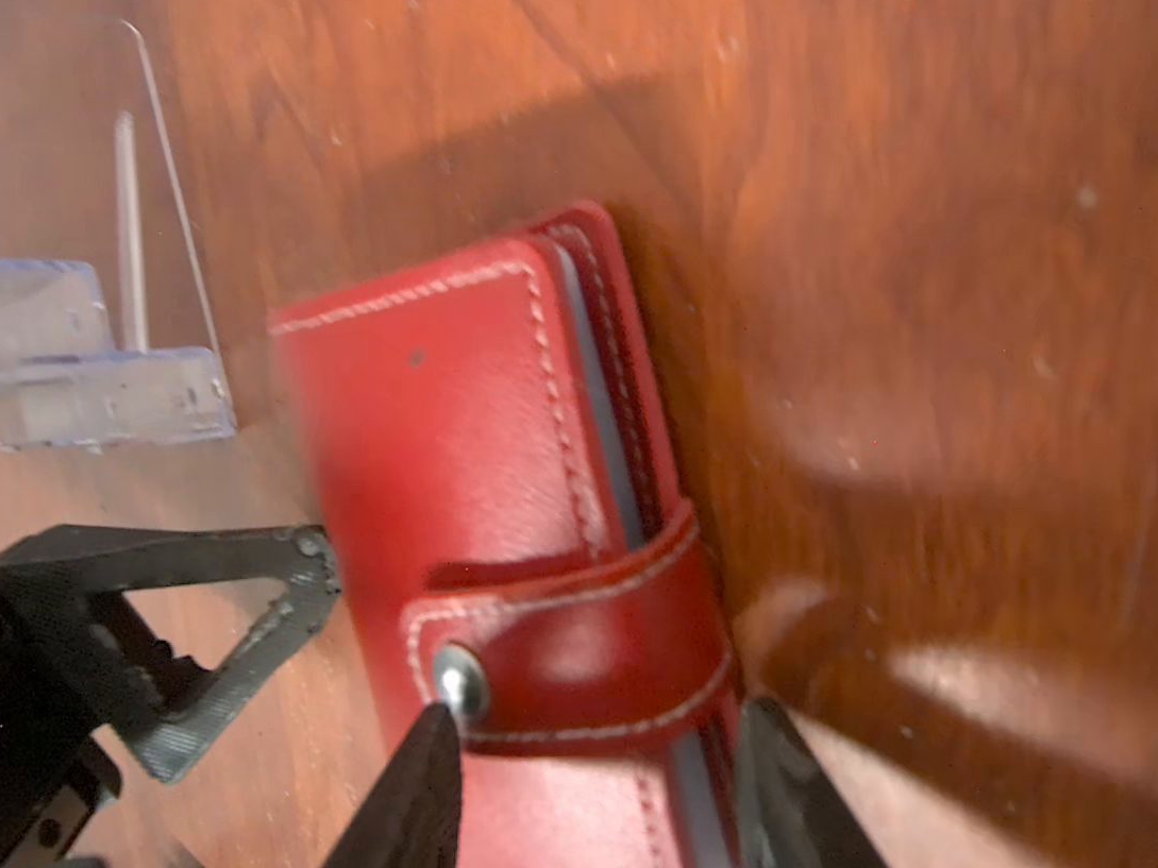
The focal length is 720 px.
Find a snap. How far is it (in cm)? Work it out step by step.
Position in the image: (460, 682)
Endpoints: (437, 652), (485, 714)
Size in the image = sqrt((485 - 437)**2 + (714 - 652)**2) = 78 px
Actual size ~ 1.0 cm
Depth = focal length * actual size / size in the image = 720 * 1.0 / 78 = 9.2 cm
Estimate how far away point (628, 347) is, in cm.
9.6
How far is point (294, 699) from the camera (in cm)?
20.6
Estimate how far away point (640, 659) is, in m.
0.09
